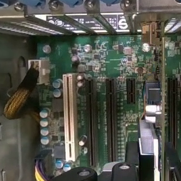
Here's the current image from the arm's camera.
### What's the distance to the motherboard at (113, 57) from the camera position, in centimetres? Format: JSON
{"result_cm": 24.6}

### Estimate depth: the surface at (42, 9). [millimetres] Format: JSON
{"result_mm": 143}

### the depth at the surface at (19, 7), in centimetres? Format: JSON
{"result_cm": 14.2}

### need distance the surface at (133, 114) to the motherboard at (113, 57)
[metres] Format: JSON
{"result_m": 0.062}

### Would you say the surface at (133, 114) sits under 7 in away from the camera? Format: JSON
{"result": false}

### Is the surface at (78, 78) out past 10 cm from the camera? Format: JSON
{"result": true}

